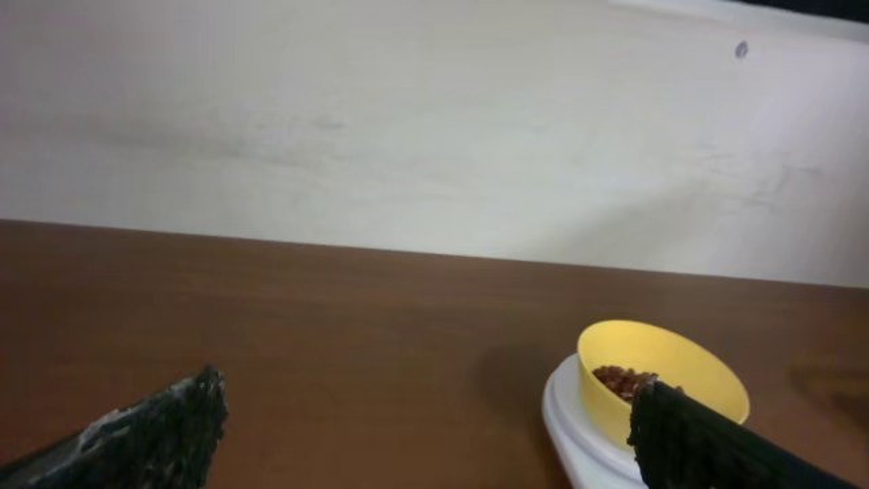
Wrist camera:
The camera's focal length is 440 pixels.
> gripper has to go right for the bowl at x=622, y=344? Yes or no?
Yes
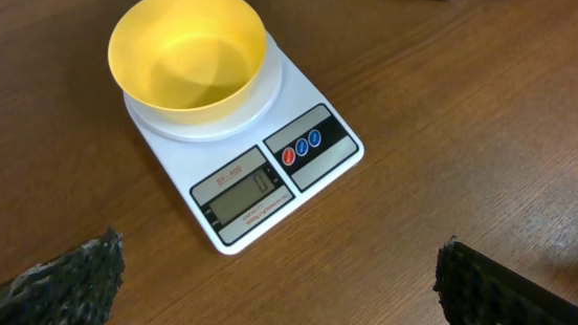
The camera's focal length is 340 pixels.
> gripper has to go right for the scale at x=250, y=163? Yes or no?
No
